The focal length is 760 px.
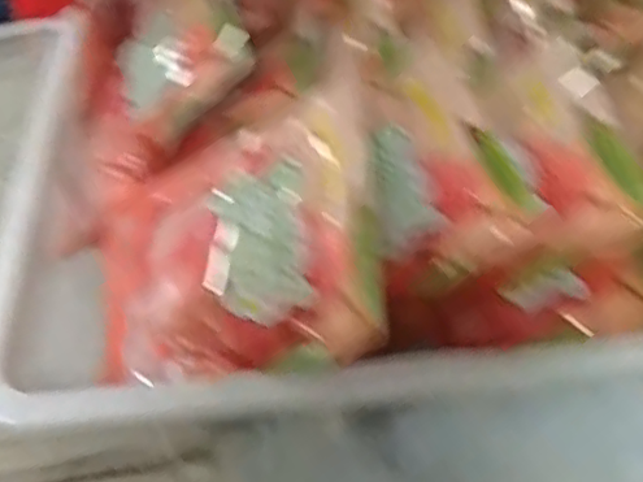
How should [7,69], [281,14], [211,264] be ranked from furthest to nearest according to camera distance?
[7,69] > [281,14] > [211,264]

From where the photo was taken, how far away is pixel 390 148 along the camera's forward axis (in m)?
0.432

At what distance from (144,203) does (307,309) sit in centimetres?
16.6

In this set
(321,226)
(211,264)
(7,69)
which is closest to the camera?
(321,226)

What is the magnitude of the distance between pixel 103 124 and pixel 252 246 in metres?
0.193

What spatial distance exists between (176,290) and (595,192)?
24.5cm

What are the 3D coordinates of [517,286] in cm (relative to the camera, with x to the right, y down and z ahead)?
(10.6, 2.5, 42.2)

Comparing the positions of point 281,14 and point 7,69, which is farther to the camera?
point 7,69

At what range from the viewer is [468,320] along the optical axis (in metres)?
0.433

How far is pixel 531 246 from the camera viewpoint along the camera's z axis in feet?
1.341

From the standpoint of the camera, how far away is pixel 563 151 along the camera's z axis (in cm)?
42.6

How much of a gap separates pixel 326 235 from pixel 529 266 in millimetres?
110

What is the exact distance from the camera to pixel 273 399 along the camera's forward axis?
0.437 metres

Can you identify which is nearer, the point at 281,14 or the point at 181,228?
the point at 181,228

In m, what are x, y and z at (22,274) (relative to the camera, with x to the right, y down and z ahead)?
(-0.222, 0.025, 0.553)

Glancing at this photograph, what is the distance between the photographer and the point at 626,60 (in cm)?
52.9

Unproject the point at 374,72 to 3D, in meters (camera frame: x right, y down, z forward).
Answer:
(0.036, -0.116, 0.520)

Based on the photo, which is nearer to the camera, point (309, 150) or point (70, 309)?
point (309, 150)

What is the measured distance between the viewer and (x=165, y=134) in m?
0.505

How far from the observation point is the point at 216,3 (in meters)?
0.515

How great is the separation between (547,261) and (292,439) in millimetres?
185

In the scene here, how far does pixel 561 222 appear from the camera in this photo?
409 millimetres

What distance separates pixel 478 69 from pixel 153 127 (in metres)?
0.227
